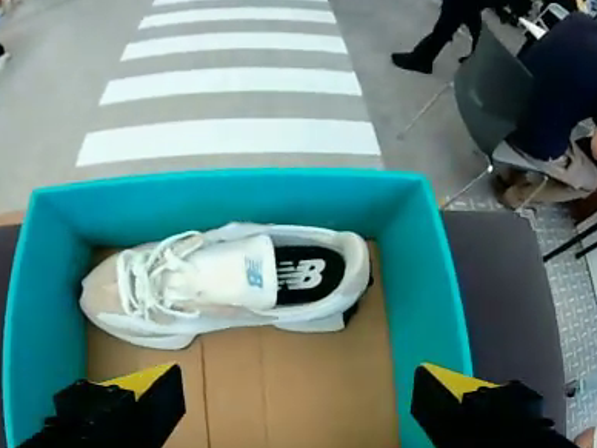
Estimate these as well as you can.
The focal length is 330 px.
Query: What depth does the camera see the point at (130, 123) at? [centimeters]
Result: 142.7
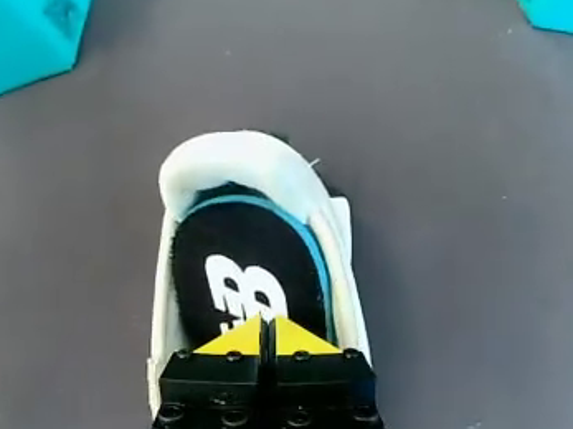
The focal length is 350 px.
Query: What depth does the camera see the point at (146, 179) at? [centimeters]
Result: 21.9
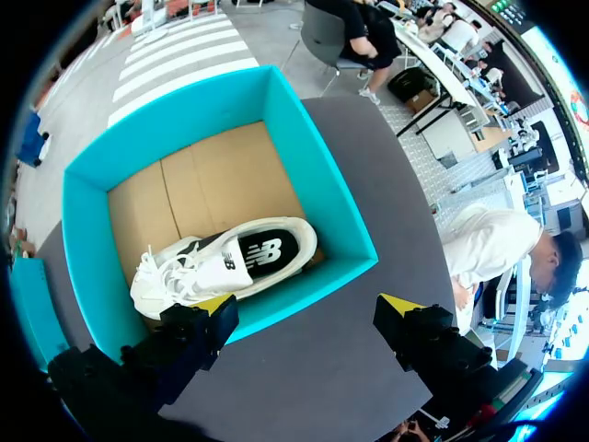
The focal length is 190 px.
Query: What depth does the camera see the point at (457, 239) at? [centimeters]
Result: 57.8
